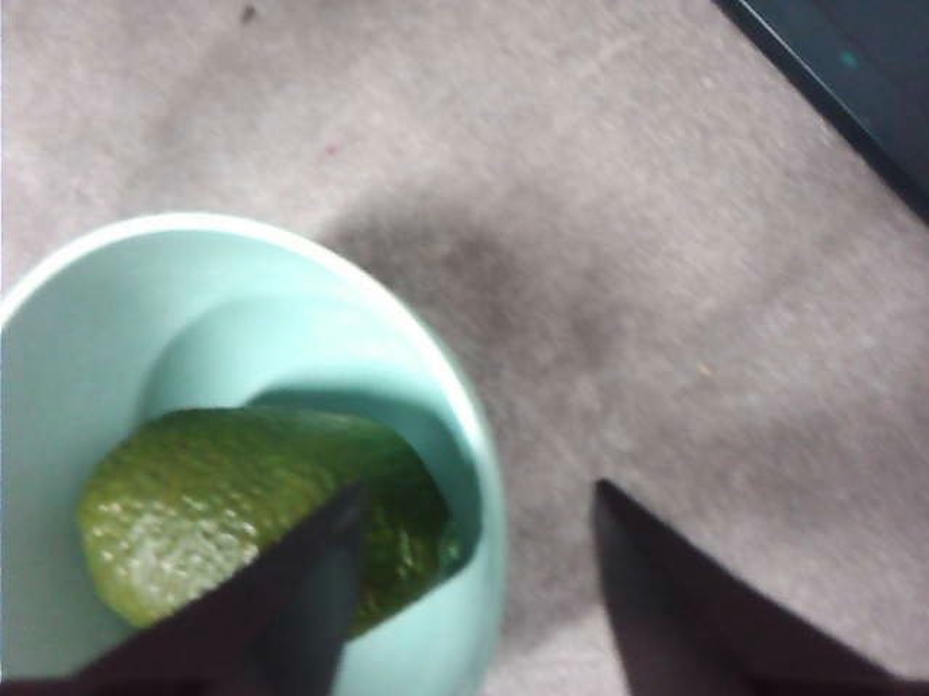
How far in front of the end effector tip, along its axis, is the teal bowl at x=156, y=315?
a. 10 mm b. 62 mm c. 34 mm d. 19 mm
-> c
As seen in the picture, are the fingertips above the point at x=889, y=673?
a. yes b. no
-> a
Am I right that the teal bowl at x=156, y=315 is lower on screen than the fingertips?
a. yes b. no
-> b
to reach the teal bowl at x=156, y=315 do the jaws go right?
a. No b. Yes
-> a
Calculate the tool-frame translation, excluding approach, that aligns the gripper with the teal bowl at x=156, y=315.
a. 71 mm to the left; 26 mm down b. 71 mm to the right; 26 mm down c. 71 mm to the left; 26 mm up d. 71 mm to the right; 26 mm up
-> c
